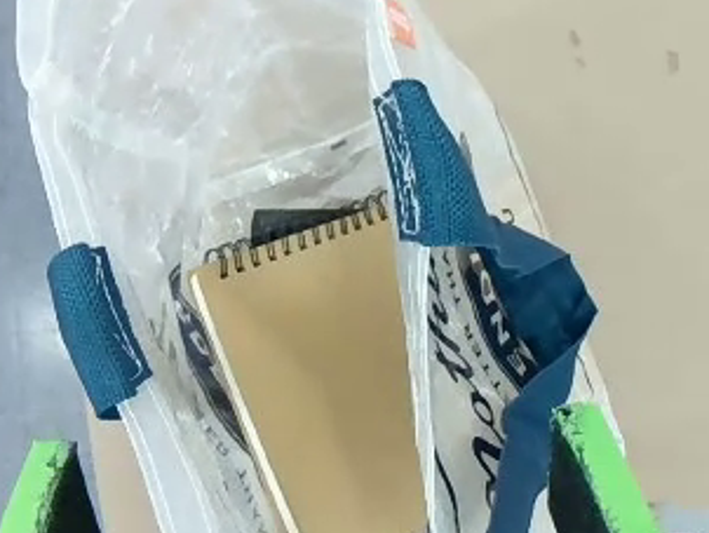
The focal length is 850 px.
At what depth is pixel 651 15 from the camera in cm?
46.4

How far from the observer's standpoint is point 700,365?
463 millimetres

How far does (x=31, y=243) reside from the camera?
1.471 m

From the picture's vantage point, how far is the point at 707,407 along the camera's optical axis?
46.3cm

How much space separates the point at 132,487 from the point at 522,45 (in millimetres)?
360

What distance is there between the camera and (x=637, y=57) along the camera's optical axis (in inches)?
18.33

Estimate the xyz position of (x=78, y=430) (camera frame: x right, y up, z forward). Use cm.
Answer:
(-49.7, -30.1, 146.4)

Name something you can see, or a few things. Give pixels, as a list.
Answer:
- notebook (306,395)

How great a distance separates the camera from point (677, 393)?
46.5cm

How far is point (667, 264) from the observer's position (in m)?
0.465

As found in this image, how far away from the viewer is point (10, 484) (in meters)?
1.487

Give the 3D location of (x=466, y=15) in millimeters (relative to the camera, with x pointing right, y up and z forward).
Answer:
(66, 147, 479)
